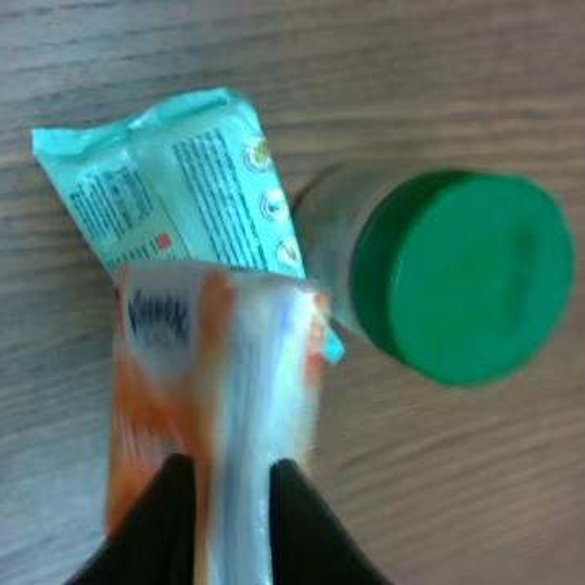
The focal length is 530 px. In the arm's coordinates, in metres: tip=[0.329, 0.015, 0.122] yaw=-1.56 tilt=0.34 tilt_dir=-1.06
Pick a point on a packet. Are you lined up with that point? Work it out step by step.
Packet: at (164, 177)
Going straight down, the gripper lands at: (144, 297)
Gap right in the image ≈ 0.006 m
Gap up in the image ≈ 0.049 m
Image right, in the arm's axes = (cos(yaw), sin(yaw)) = (cos(-1.56), sin(-1.56)) = (0.011, -1.000)
Image up, in the arm's axes = (-sin(yaw), cos(yaw)) = (1.000, 0.011)
Move = gap right × image right + gap up × image up = 0.006 × (0.011, -1.000) + 0.049 × (1.000, 0.011) = (0.049, -0.005) m
New position = tip + move = (0.329, 0.015) + (0.049, -0.005) = (0.378, 0.010) m
Distance to move = √(0.049² + (-0.005)²) = 0.049 m
Lined up (within 0.02 m)? 0.049 ≥ 0.02, so no
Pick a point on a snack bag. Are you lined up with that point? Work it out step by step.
Snack bag: at (247, 343)
Going straight down, the gripper lands at: (144, 297)
Gap right in the image ≈ 0.001 m
Gap up in the image ≈ 0.027 m, ignoring height (the point only appears below the landing spot because of the viewpoint)
Image right, in the arm's axes = (cos(yaw), sin(yaw)) = (cos(-1.56), sin(-1.56)) = (0.011, -1.000)
Image up, in the arm's axes = (-sin(yaw), cos(yaw)) = (1.000, 0.011)
Move = gap right × image right + gap up × image up = 0.001 × (0.011, -1.000) + 0.027 × (1.000, 0.011) = (0.027, -0.001) m
New position = tip + move = (0.329, 0.015) + (0.027, -0.001) = (0.356, 0.014) m
Distance to move = √(0.027² + (-0.001)²) = 0.027 m
Lined up (within 0.02 m)? 0.027 ≥ 0.02, so no
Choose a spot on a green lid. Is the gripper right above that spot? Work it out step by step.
Green lid: at (463, 254)
Going straight down, the gripper lands at: (144, 297)
Gap right in the image ≈ 0.081 m
Gap up in the image ≈ 0.029 m
Image right, in the arm's axes = (cos(yaw), sin(yaw)) = (cos(-1.56), sin(-1.56)) = (0.011, -1.000)
Image up, in the arm's axes = (-sin(yaw), cos(yaw)) = (1.000, 0.011)
Move = gap right × image right + gap up × image up = 0.081 × (0.011, -1.000) + 0.029 × (1.000, 0.011) = (0.030, -0.081) m
New position = tip + move = (0.329, 0.015) + (0.030, -0.081) = (0.359, -0.066) m
Distance to move = √(0.030² + (-0.081)²) = 0.086 m
Lined up (within 0.02 m)? 0.086 ≥ 0.02, so no
